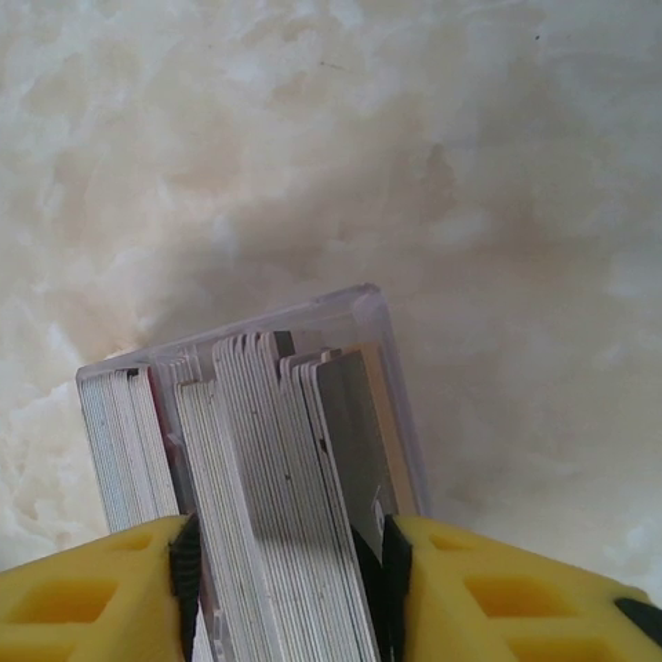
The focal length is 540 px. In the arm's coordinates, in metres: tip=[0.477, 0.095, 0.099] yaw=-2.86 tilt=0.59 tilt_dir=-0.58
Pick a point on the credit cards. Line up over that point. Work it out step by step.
Credit cards: at (276, 470)
Going straight down, the gripper lands at: (297, 537)
Offset right in the picture ≈ -0.004 m
Offset up in the picture ≈ 0.012 m
Picture right, in the arm's axes = (cos(yaw), sin(yaw)) = (cos(-2.86), sin(-2.86)) = (-0.961, -0.278)
Picture up, in the arm's axes = (-sin(yaw), cos(yaw)) = (0.278, -0.961)
Move = offset right × picture right + offset up × picture up = -0.004 × (-0.961, -0.278) + 0.012 × (0.278, -0.961) = (0.007, -0.010) m
Goal = tip + move = (0.477, 0.095) + (0.007, -0.010) = (0.484, 0.085) m
Length of the move = √(0.007² + (-0.010)²) = 0.012 m
Lined up before moving (within 0.02 m)? 0.012 < 0.02, so yes
